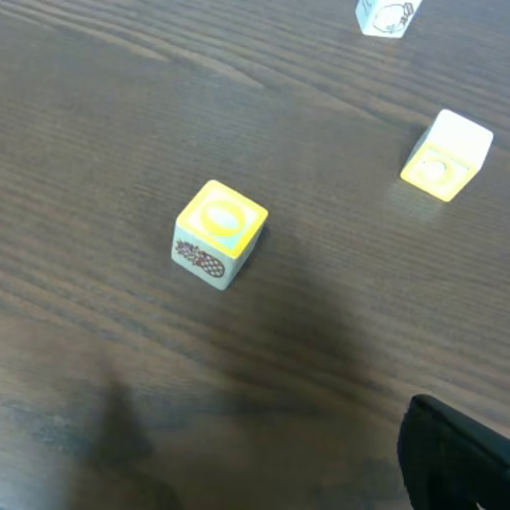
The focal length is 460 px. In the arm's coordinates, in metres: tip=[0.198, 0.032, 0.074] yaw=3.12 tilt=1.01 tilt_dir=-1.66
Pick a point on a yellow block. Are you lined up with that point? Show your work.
Yellow block: at (221, 217)
Going straight down, the gripper lands at: (157, 469)
Offset right in the picture ≈ 0.021 m
Offset up in the picture ≈ 0.093 m
Picture right, in the arm's axes = (cos(yaw), sin(yaw)) = (cos(3.12), sin(3.12)) = (-1.000, 0.022)
Picture up, in the arm's axes = (-sin(yaw), cos(yaw)) = (-0.022, -1.000)
Move = offset right · picture right + offset up · picture up = 0.021 · (-1.000, 0.022) + 0.093 · (-0.022, -1.000) = (-0.023, -0.093) m
Target = tip + move = (0.198, 0.032) + (-0.023, -0.093) = (0.175, -0.061) m
Distance to move = √((-0.023)² + (-0.093)²) = 0.096 m
Lined up (within 0.02 m)? 0.096 ≥ 0.02, so no
